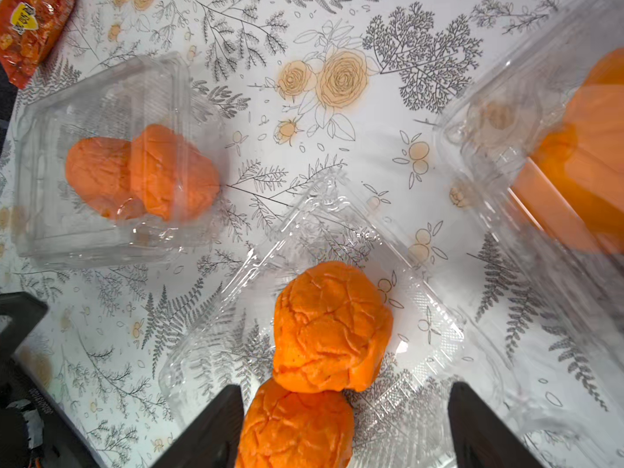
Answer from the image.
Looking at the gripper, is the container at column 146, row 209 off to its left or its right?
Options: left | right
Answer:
left
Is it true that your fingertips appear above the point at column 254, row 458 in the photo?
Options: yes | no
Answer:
yes
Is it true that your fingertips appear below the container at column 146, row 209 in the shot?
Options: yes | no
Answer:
yes
